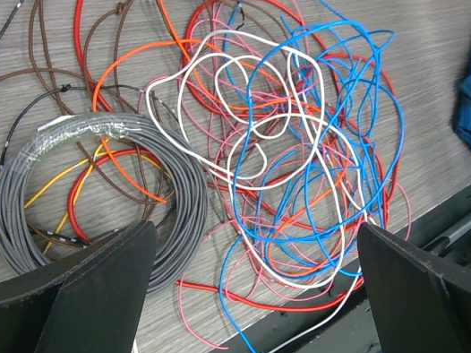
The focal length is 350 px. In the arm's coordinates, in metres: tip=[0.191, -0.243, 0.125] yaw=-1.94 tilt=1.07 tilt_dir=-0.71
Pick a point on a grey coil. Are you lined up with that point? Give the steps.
Grey coil: at (19, 251)
Going straight down, the gripper lands at: (179, 228)
Error right in the image ≈ -0.088 m
Error up in the image ≈ -0.011 m
Image right, in the arm's axes = (cos(yaw), sin(yaw)) = (cos(-1.94), sin(-1.94)) = (-0.361, -0.933)
Image up, in the arm's axes = (-sin(yaw), cos(yaw)) = (0.933, -0.361)
Move = error right * image right + error up * image up = -0.088 * (-0.361, -0.933) + (-0.011) * (0.933, -0.361) = (0.022, 0.086) m
New position = tip + move = (0.191, -0.243) + (0.022, 0.086) = (0.213, -0.157) m
Length of the move = sqrt(0.022^2 + 0.086^2) = 0.089 m
Lined up (within 0.02 m)? 0.089 >= 0.02, so no
